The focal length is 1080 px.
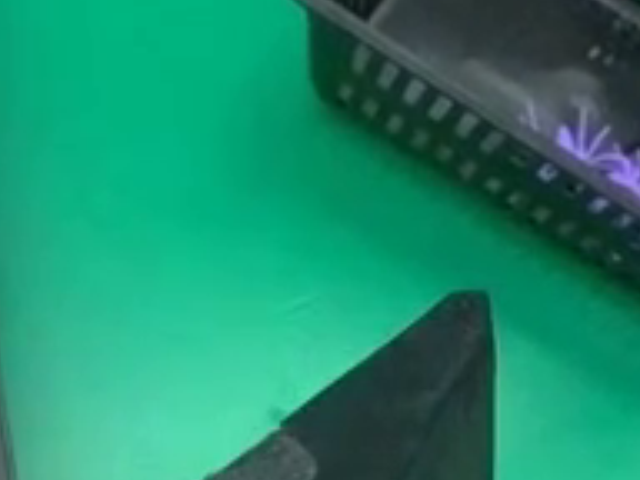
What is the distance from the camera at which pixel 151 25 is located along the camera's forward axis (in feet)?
0.871

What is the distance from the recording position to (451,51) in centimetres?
28.5

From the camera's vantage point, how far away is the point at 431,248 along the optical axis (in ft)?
0.858

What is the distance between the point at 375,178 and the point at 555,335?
58mm

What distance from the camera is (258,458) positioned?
7.4 centimetres

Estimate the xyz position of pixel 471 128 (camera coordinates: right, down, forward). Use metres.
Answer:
(0.034, -0.025, 0.235)

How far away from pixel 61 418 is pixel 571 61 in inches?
6.29

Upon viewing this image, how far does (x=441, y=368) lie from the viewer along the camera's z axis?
0.087 metres

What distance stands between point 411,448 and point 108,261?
0.175 m

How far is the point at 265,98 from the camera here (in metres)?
0.266

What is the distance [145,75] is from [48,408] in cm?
7.9

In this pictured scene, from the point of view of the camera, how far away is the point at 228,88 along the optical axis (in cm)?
26.4

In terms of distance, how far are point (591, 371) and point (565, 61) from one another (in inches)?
3.49

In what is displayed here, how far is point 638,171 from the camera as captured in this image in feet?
0.920

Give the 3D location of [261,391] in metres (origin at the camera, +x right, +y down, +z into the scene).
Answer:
(-0.011, 0.032, 0.239)

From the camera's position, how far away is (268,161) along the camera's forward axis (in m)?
0.259

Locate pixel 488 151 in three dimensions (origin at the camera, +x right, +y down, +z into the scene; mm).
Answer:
(38, -20, 241)
